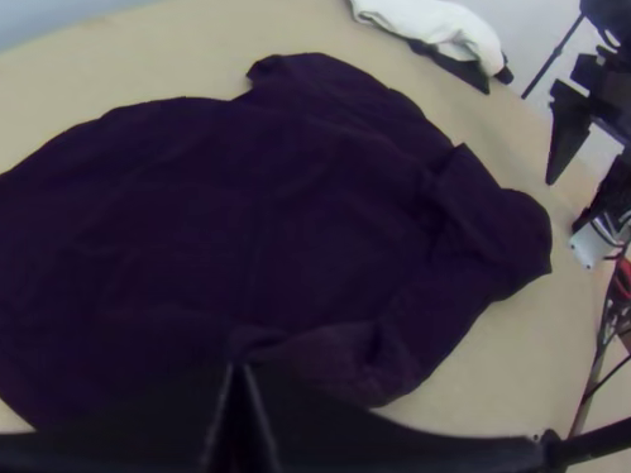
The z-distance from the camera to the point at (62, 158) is 33.2 cm.
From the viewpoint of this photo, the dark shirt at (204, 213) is 34.3 cm away.
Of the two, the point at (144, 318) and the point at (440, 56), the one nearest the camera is the point at (144, 318).
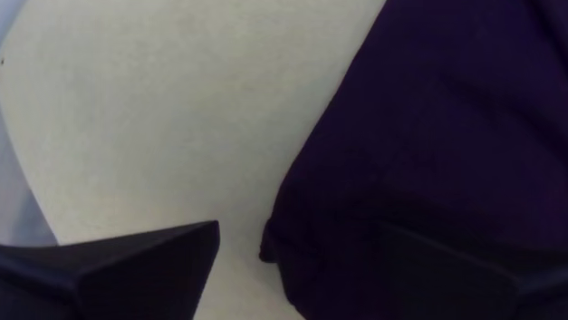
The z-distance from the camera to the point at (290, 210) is 13.4 cm.
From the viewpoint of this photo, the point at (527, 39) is 10.5 cm away.
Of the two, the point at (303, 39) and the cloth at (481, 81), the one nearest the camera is the cloth at (481, 81).
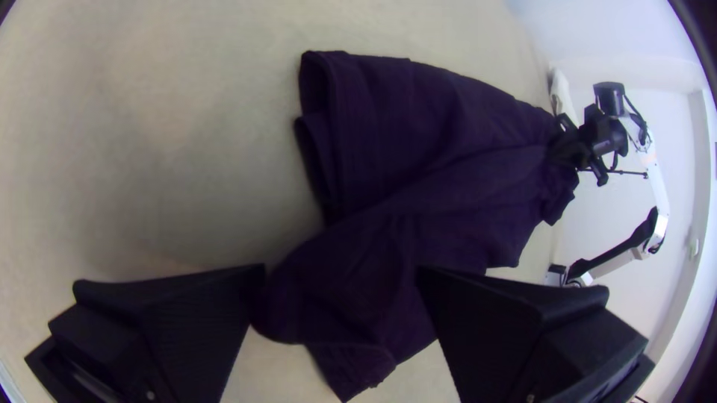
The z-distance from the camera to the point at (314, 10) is 11.5 cm.
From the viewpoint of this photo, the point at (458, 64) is 19.6 cm away.
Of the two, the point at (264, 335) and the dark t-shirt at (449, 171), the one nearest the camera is the point at (264, 335).
